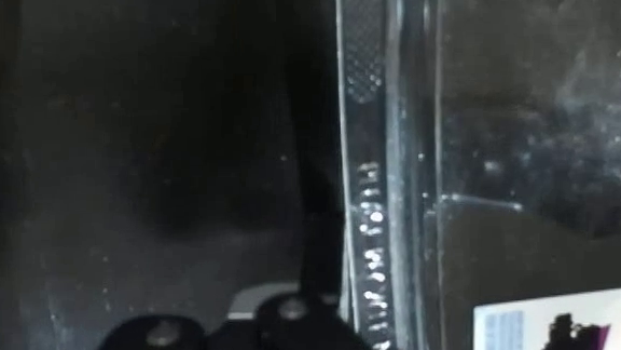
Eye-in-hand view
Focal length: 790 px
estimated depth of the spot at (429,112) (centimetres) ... 16.5
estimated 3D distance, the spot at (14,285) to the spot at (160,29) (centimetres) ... 6.0
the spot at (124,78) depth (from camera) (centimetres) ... 15.5
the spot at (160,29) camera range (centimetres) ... 15.3
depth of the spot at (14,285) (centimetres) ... 16.5
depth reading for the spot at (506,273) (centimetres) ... 18.0
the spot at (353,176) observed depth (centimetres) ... 16.7
